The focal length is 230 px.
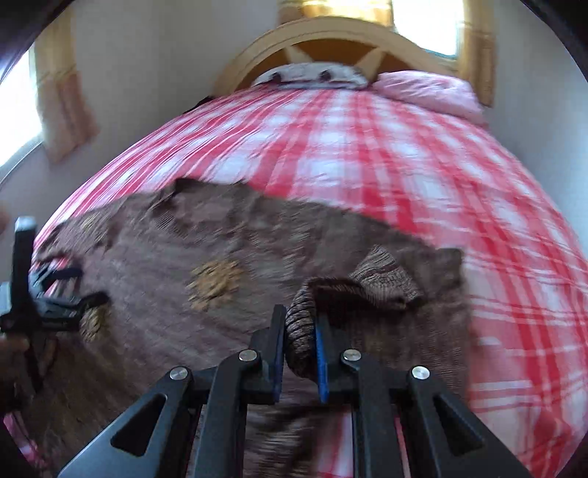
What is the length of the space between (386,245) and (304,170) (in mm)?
195

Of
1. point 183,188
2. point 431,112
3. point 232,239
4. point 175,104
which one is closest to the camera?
point 232,239

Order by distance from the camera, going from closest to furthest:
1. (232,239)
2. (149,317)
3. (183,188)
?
(149,317) < (232,239) < (183,188)

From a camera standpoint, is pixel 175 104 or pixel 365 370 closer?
pixel 365 370

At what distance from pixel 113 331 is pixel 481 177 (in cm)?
63.7

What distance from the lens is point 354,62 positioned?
1008 millimetres

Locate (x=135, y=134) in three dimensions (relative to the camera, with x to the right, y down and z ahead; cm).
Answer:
(-119.3, -87.6, 119.1)

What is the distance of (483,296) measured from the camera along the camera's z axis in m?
0.163

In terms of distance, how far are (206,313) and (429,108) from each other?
1.133 metres

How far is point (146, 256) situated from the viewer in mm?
229

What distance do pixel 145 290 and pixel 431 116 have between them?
3.338ft

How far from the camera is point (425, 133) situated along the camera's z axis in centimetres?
48.8

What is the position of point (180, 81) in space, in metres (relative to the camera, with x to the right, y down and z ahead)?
(-0.987, -1.466, 1.322)

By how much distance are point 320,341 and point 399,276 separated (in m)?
0.117

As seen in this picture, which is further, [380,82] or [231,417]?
[380,82]

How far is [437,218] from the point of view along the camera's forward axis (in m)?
0.244

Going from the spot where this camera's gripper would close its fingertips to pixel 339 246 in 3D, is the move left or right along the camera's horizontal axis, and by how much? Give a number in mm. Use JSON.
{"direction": "right", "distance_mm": 39}

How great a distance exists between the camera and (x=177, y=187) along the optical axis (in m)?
0.318

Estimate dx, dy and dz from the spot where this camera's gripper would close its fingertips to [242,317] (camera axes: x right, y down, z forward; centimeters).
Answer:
(-4.4, 1.4, 4.0)

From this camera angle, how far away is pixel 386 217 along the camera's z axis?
0.813 ft

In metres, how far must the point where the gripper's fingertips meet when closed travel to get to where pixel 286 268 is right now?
0.074

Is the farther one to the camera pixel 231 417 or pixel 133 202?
pixel 133 202

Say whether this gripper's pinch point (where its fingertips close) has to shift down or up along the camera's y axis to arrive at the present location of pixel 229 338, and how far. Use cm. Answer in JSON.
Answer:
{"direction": "down", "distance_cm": 2.8}

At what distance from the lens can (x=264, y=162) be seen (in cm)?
36.7

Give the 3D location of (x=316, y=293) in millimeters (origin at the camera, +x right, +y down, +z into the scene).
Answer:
(11, 23, 126)

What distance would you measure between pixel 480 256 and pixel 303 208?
222 millimetres

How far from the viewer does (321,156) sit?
1.218 ft
